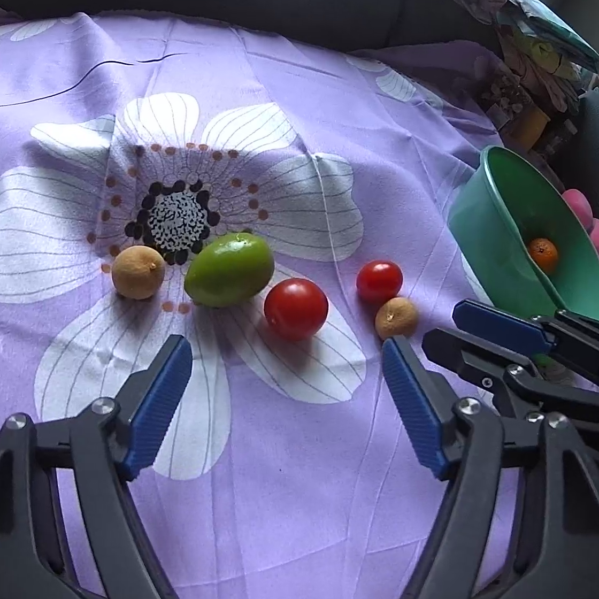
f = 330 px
To give the orange mandarin at (x=543, y=254) more sideways clearance from the large red tomato at (x=297, y=309), which way should the orange mandarin at (x=543, y=254) be slid in the image, left or right?
[A] right [B] left
[A] right
If this photo were rotated 90 degrees counterclockwise, would the small brown fruit at (x=396, y=317) be below or above the smooth green oval fruit at (x=230, y=270)?
[A] above [B] below
[A] above
Of the statements the smooth green oval fruit at (x=230, y=270) is nearer or the orange mandarin at (x=543, y=254) is nearer, regarding closeness to the lens, which one holds?
[A] the orange mandarin is nearer [B] the smooth green oval fruit is nearer
[B] the smooth green oval fruit is nearer
If a spotlight sweeping sideways lit the smaller red tomato at (x=379, y=281) first and then the smooth green oval fruit at (x=230, y=270), which way was it moving, left or right?
[A] left [B] right
[A] left
If you trim the photo inward from its right edge, which gets cut off first, the orange mandarin at (x=543, y=254) or the small brown fruit at (x=396, y=317)?
[A] the small brown fruit [B] the orange mandarin
[B] the orange mandarin
Imagine walking toward the camera from a point far beyond both objects along its line of sight. Which would you reach first, the orange mandarin at (x=543, y=254) or the small brown fruit at (x=396, y=317)?
[A] the orange mandarin [B] the small brown fruit
[A] the orange mandarin
